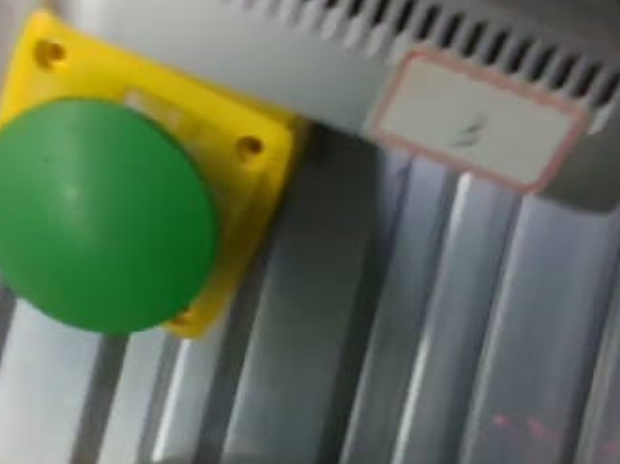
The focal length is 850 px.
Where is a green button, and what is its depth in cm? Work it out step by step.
Pixel: (95, 211)
Edge pixels: (47, 104), (143, 329)
Size in the image = sqrt((143 - 47)^2 + (329 - 104)^2) = 245 px
Actual size: about 5.8 cm
Depth = focal length * actual size / size in the image = 850 * 5.8 / 245 = 20.1 cm
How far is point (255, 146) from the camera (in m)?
0.216
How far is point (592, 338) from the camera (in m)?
0.295
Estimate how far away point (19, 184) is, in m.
0.200
